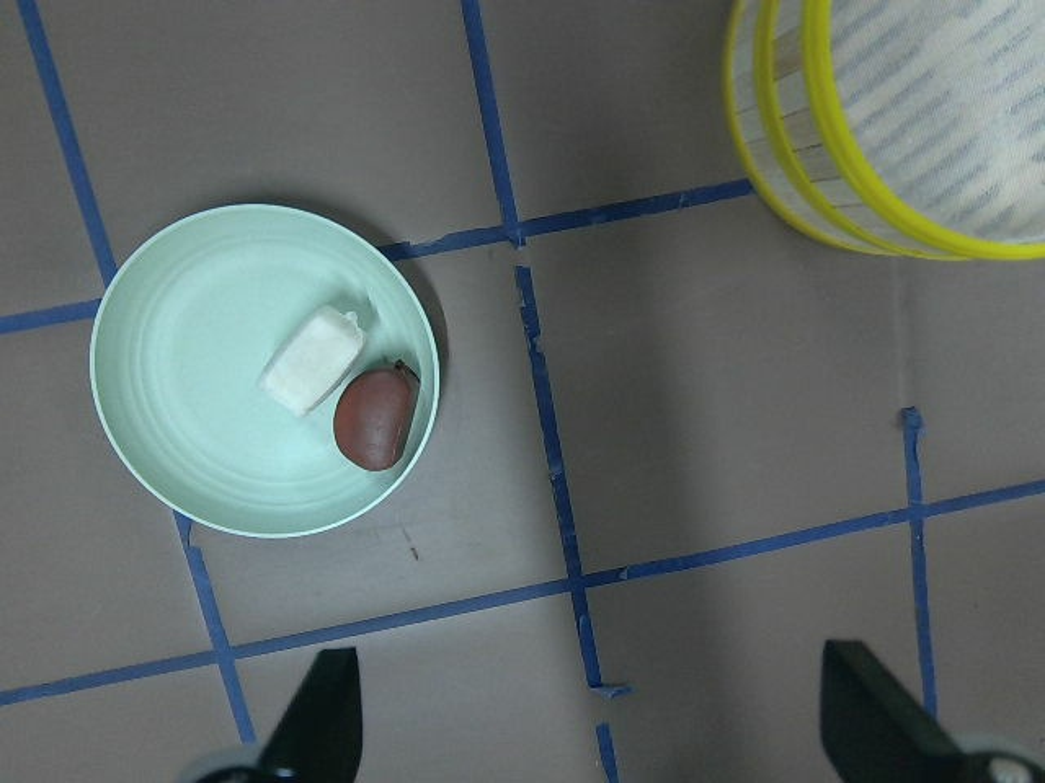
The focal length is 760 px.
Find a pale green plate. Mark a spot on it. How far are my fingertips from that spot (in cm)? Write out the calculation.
Where the fingertips would meet: pixel (585, 665), depth ≈ 16.0 cm
Pale green plate: pixel (208, 297), depth ≈ 45.2 cm
Forward = object depth - fingertip depth = 45.2 - 16.0 = 29.2 cm
Right of the fingertips ≈ -20.2 cm
Down from the fingertips ≈ -11.5 cm
Total distance = √(forward² + right² + down²) = √(29.2² + (-20.2)² + (-11.5)²) = 37.3 cm
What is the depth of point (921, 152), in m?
0.38
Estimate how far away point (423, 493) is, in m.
0.49
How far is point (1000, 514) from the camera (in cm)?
53.2
